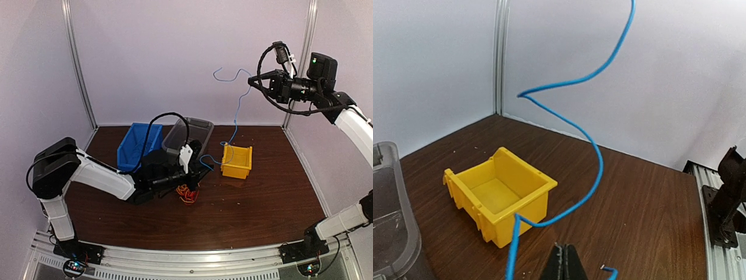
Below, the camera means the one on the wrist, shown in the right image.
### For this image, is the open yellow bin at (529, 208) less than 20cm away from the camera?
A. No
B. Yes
A

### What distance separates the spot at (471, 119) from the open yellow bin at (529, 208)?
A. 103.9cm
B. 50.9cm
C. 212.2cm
B

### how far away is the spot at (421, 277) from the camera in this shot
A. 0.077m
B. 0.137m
B

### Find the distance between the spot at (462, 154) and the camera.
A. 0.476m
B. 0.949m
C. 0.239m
A

